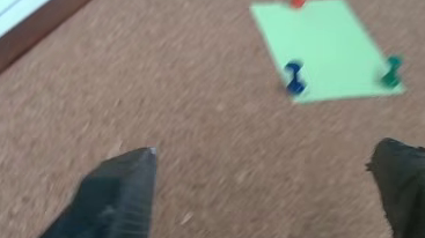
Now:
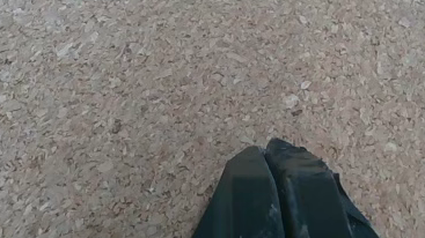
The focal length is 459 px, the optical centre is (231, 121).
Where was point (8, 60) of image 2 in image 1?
[202, 184]
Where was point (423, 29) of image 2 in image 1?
out of view
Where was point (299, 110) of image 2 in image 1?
hidden
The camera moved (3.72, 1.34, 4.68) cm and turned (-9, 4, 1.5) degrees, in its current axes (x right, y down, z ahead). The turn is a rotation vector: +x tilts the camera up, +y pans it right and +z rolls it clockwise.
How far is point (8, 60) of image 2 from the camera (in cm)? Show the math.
Same point in image 1: (202, 184)
Lens distortion: small
Corrected for the turn = (202, 184) rotated by (9, -4, -1.5) degrees = (171, 113)
Shift in x = 171 - 8 = 163 px
Pixels from centre = 171 - 231 = -60 px
Depth = (focal length * move right - pixels from centre * move ahead) / shift = (459 * 3.72 - (-60) * 4.68) / 163 = (1707.48 - (-280.8)) / 163 = 1988.28 / 163 = 12.2 cm
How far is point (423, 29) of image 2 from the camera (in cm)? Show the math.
Same point in image 1: out of view, so can't triangulate
Estimated depth: about 13.8 cm
